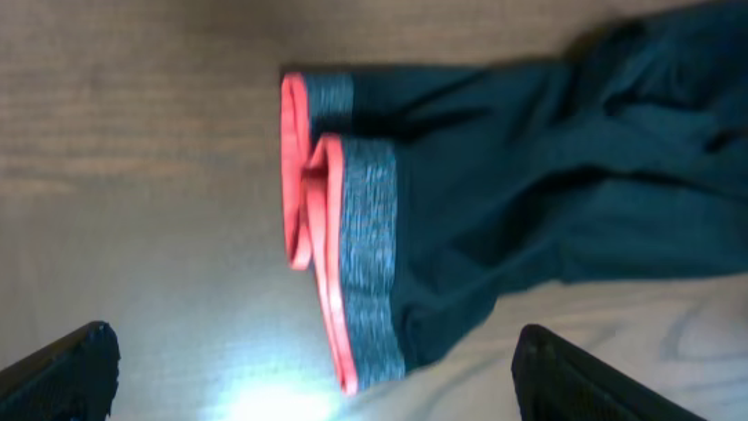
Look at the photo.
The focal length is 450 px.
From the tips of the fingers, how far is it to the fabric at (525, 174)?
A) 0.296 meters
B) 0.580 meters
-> A)
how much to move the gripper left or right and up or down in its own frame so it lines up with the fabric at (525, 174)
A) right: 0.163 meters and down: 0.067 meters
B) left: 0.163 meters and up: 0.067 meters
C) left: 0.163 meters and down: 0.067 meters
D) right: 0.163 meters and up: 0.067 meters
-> A)
